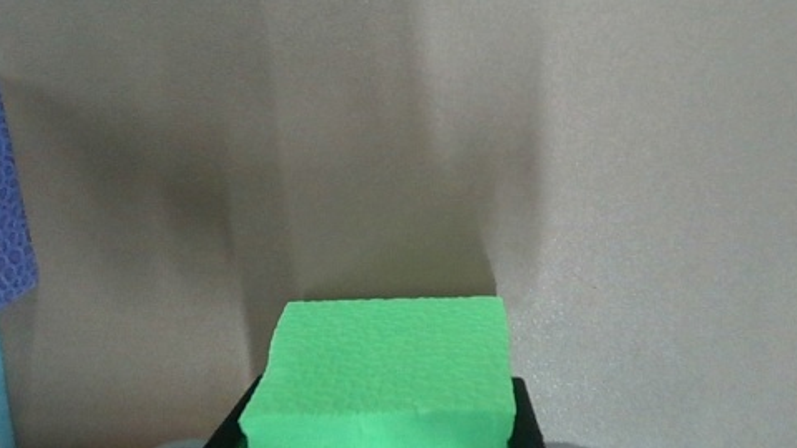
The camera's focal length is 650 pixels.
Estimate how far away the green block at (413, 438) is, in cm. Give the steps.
Real span: about 5.1 cm
Endpoints: (246, 438), (508, 438)
Span in the image = 508 - 246 = 262 px
Distance from the camera = focal length * real span / span in the image = 650 * 5.1 / 262 = 12.7 cm
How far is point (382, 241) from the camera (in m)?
0.180
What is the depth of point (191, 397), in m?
0.190
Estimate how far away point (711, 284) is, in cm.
18.3
